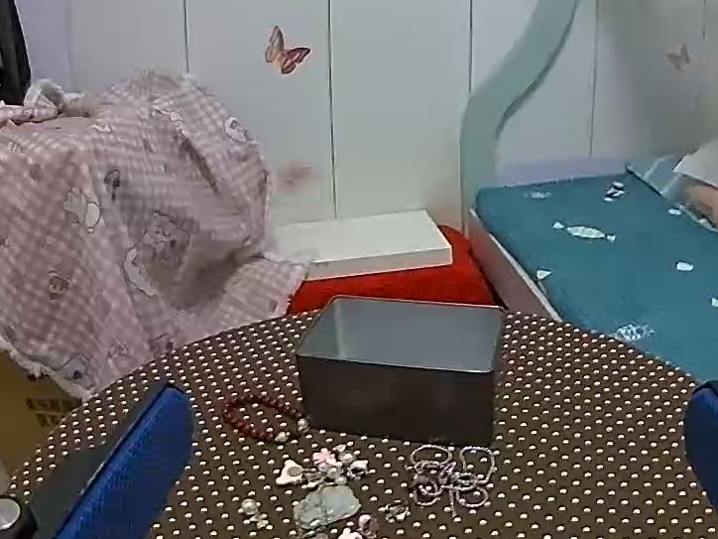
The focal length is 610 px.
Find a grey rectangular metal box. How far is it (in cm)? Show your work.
Pixel: (385, 367)
Edges: (298, 363), (494, 377)
Apparent span = sqrt((494 - 298)^2 + (377 - 363)^2) = 196 px
Physical span ≈ 13.7 cm
Distance = focal length * physical span / apparent span = 610 * 13.7 / 196 = 42.6 cm
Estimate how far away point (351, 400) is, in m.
0.42
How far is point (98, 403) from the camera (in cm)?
44.9
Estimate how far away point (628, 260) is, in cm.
135.0
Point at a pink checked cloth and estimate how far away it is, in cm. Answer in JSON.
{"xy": [92, 237], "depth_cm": 87.0}
